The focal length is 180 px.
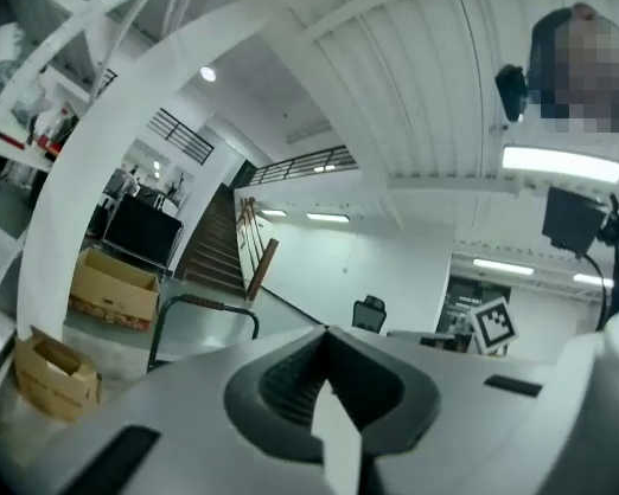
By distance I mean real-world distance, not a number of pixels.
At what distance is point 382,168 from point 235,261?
3413mm

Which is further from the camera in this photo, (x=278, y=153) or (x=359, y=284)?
(x=278, y=153)

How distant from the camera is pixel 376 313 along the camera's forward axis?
7.447ft

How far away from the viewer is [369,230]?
3.732 metres

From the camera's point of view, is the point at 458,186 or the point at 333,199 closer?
the point at 458,186

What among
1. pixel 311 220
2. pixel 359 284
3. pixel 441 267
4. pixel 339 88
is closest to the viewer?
pixel 339 88

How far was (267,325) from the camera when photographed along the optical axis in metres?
2.610

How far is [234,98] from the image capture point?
4.973m

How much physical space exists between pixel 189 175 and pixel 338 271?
19.564 feet

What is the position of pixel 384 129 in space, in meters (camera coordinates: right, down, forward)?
(0.818, -1.324, 1.648)

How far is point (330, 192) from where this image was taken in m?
3.394

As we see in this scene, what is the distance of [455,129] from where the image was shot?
119.5 cm

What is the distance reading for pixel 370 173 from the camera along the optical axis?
214.2 cm

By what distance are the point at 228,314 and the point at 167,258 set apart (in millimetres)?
1079

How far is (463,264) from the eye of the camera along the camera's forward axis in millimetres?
3655

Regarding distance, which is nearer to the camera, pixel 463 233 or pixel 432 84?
pixel 432 84

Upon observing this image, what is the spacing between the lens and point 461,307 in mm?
3888

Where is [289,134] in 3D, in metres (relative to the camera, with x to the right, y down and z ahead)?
(-0.809, -4.230, 5.999)

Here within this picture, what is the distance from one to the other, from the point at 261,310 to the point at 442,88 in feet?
12.693

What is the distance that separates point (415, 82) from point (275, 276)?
4.971 metres

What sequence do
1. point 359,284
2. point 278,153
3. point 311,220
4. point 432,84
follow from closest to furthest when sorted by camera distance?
point 432,84, point 359,284, point 311,220, point 278,153

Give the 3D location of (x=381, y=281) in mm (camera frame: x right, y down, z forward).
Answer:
(1338, 650, 3166)

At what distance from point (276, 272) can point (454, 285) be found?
5232mm
